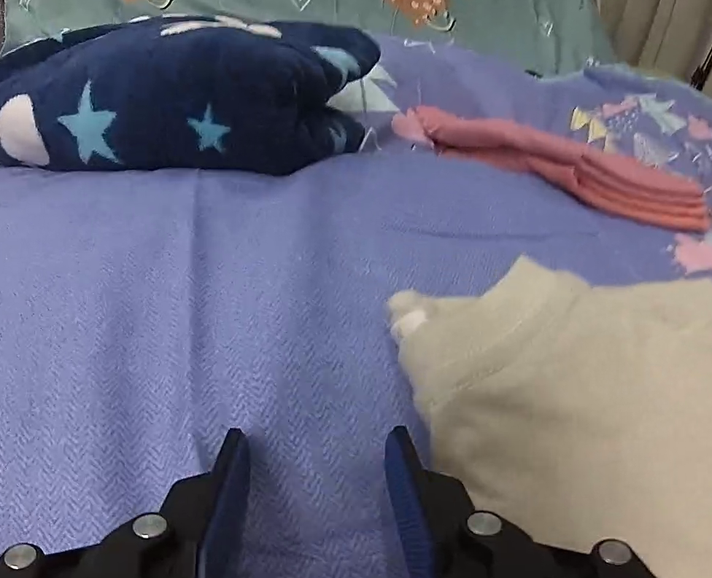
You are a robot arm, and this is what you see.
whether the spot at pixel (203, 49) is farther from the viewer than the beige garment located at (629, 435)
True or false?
True.
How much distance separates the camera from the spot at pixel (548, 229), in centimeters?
Roughly 24.8 centimeters.
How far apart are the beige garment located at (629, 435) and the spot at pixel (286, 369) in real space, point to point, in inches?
About 5.0 inches.
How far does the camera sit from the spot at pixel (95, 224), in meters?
I'd say 0.185 meters.
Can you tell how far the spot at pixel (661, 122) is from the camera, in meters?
Looks like 0.600 meters.
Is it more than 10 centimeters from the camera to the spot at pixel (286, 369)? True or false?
True.
